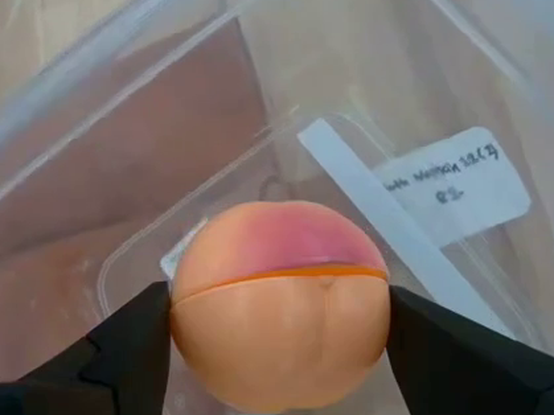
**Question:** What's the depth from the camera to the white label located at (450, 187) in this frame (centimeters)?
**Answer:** 15.3 cm

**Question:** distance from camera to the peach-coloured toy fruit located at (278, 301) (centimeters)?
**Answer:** 8.3 cm

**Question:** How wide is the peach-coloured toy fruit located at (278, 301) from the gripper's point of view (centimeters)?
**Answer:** 4.7 cm

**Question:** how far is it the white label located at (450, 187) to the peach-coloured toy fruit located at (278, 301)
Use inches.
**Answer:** 4.0 in

